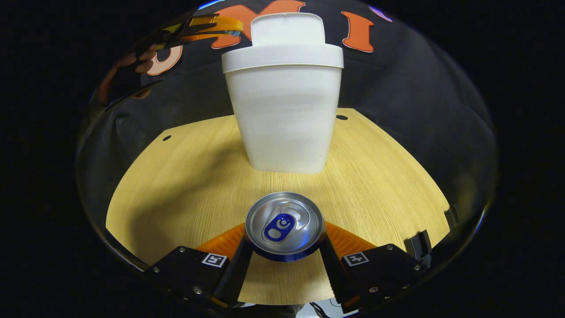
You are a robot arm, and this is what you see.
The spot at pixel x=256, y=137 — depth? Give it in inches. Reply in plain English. The camera's distance to the spot at pixel x=256, y=137 comes out to 9.8 in.
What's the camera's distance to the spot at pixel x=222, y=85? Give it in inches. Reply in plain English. Measured from the camera, the spot at pixel x=222, y=85 is 18.9 in away.
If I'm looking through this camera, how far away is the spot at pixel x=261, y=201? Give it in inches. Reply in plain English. The spot at pixel x=261, y=201 sits 4.4 in from the camera.
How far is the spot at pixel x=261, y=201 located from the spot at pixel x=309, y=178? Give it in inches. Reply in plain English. The estimated distance from the spot at pixel x=309, y=178 to the spot at pixel x=261, y=201 is 7.4 in.
